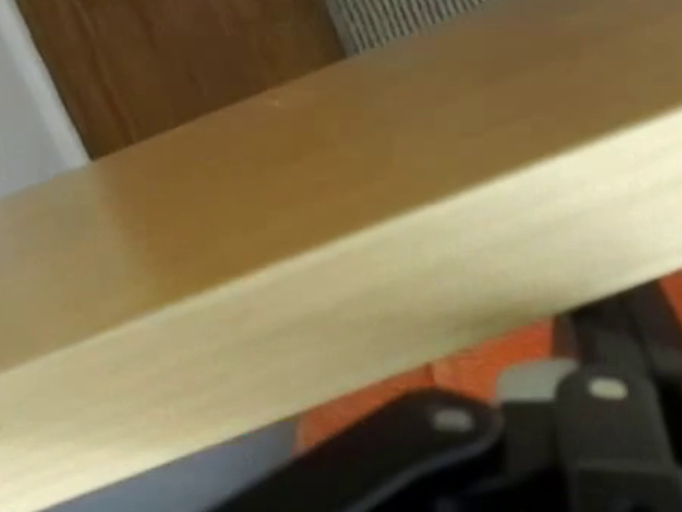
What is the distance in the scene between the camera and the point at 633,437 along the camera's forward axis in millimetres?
116

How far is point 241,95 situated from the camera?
85.8 centimetres

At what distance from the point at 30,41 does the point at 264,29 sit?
0.584 feet

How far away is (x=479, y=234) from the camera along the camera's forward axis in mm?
151

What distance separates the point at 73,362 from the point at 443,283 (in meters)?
0.054

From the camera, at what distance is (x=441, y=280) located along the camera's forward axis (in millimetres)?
154

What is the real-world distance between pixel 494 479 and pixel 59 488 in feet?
0.250

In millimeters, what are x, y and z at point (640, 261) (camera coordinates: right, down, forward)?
(42, 1, 152)

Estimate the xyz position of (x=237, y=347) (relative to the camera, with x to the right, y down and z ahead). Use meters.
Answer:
(-0.015, 0.013, 0.159)

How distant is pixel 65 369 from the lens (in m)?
0.161

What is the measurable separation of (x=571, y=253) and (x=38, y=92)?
0.757 meters

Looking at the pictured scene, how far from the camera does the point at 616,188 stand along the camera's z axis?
0.148m

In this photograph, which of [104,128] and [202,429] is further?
[104,128]

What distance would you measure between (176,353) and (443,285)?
0.039m

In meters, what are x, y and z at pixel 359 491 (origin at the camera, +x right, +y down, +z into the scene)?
(0.002, 0.023, 0.107)

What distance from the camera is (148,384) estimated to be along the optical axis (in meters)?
0.161

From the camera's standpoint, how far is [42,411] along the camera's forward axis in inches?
6.43

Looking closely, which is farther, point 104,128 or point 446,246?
point 104,128

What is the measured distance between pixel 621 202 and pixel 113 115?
0.755 metres

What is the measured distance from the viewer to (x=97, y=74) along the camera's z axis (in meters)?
0.856
